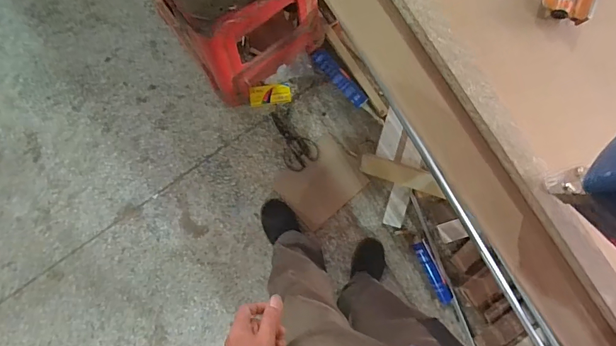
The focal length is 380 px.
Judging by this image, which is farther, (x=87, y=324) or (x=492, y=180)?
(x=87, y=324)

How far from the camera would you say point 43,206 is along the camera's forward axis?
118.2 centimetres

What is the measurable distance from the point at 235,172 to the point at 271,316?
74.7 centimetres

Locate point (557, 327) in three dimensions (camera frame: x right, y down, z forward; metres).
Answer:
(0.220, 0.136, 0.339)

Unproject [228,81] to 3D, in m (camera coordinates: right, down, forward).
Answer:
(-0.212, -0.245, 1.030)

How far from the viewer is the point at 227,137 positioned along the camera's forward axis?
123.4cm

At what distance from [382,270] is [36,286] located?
111.3cm

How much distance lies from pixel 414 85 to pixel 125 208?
3.701 feet

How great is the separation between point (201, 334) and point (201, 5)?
1.00 metres

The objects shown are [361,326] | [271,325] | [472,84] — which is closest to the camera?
[472,84]

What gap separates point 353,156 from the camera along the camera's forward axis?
1.24m

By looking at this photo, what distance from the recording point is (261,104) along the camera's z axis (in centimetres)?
121.7

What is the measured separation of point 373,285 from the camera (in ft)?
3.29

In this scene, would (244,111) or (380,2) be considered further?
(244,111)

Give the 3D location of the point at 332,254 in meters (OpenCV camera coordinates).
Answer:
(0.080, 0.270, 1.275)

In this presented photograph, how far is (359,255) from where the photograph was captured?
1.27 m

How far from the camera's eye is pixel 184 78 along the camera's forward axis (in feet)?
3.95

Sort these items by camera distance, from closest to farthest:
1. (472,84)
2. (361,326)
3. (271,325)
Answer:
(472,84), (271,325), (361,326)

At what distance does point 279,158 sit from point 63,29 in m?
0.78

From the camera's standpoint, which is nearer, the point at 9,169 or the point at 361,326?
the point at 361,326

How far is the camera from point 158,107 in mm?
1210

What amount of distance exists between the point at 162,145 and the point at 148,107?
126 mm

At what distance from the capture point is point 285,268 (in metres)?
0.98
